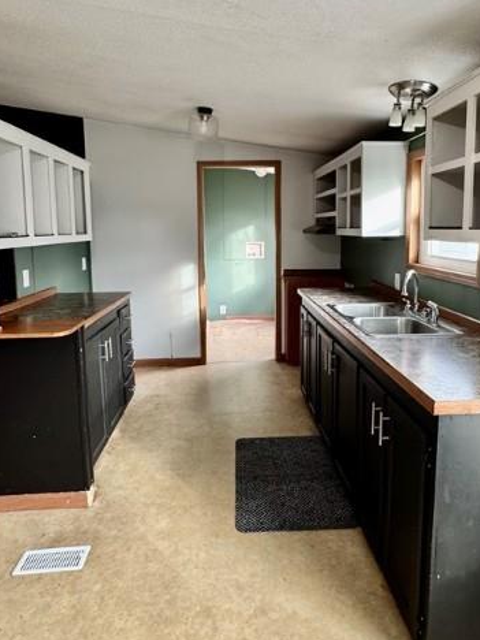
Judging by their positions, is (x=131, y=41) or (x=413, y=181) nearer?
(x=131, y=41)

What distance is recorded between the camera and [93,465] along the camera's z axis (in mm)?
2866

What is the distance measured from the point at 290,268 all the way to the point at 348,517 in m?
3.06

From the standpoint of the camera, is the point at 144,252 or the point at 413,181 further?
the point at 144,252

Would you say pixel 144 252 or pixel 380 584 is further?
pixel 144 252

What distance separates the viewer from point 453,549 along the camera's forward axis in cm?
154

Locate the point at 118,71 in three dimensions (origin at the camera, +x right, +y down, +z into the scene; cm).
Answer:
(-77, -158, 274)

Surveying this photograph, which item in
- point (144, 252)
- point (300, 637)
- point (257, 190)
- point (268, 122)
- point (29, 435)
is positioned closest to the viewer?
point (300, 637)

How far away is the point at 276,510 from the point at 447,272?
165 cm

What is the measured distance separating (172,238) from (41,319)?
93.7 inches

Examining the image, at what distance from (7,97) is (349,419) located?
390cm

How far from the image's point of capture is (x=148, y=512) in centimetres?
259

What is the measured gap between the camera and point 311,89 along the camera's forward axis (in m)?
2.58

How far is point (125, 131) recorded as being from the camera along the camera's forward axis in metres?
4.59

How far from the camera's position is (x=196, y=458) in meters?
3.12

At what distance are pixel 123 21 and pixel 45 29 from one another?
1.72ft

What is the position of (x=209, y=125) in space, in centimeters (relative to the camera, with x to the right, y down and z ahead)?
(-24, -156, 346)

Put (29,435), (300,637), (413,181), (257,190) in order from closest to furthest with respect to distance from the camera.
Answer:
(300,637) → (29,435) → (413,181) → (257,190)

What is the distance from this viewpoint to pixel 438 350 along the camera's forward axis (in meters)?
2.00

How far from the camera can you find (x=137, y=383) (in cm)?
455

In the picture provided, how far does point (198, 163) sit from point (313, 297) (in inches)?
85.6

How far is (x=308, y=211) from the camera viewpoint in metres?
4.91

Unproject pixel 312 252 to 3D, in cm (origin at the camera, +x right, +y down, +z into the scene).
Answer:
(83, -79, 504)
